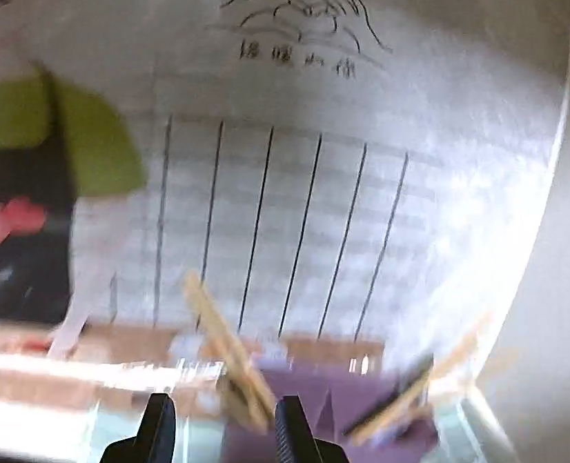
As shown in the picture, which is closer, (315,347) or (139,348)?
(139,348)

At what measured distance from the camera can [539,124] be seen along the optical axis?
374 millimetres

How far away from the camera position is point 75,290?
35.2 cm

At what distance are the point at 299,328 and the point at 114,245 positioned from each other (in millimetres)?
192

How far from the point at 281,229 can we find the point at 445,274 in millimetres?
181

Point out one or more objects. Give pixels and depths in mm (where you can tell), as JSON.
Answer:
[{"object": "holder", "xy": [331, 429]}, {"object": "cartoon wall decal", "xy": [14, 119], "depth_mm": 288}]

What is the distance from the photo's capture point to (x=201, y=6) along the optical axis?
11.41 inches

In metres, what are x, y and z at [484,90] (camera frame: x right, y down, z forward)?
(0.188, -0.136, 0.353)

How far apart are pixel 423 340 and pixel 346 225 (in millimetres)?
171

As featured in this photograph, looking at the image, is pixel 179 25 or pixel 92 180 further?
pixel 92 180

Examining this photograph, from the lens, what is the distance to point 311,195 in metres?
0.36

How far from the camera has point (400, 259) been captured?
401 millimetres

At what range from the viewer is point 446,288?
1.390 feet

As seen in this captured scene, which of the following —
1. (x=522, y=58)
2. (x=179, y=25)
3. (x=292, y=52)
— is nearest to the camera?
(x=179, y=25)

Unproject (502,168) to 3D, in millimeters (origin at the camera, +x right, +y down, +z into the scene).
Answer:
(218, -69, 385)

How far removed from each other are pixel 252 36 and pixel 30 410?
0.43 m

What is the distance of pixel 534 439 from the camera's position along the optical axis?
35.4 cm

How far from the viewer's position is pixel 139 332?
0.38 m
